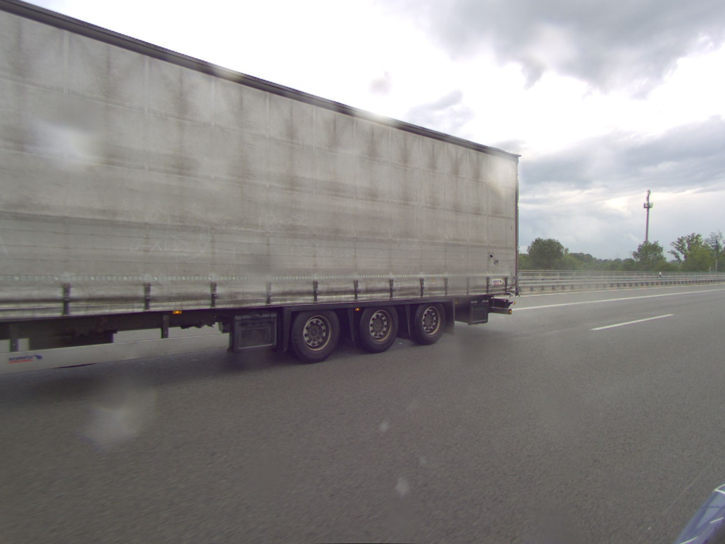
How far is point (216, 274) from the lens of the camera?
5774 mm

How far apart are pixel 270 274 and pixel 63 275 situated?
2.41m

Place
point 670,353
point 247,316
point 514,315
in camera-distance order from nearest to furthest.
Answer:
point 247,316 < point 670,353 < point 514,315

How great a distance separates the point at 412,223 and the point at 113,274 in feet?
15.8

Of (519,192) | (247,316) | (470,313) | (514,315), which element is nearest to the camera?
(247,316)

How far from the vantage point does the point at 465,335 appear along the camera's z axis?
9.44m

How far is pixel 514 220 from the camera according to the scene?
1026 cm

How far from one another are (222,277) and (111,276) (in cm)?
126

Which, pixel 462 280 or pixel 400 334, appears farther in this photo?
pixel 462 280

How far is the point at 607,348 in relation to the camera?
8072mm

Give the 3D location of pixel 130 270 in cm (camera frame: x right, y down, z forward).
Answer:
(-271, -2, 528)

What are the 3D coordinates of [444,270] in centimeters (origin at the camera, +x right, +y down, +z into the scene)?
(160, -3, 872)

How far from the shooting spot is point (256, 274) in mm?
6114

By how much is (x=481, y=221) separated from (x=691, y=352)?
436 centimetres

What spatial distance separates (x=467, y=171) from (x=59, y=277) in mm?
7247

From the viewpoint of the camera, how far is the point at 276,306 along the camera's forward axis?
6.73 metres

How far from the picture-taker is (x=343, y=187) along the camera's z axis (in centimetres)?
713

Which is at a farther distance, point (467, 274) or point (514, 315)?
point (514, 315)

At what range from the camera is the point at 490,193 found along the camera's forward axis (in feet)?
31.8

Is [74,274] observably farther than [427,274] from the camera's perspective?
No

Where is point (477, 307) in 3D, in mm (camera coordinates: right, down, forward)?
(2435, 710, 9437)

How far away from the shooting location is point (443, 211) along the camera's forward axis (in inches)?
341

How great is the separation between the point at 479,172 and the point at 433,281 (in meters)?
2.65
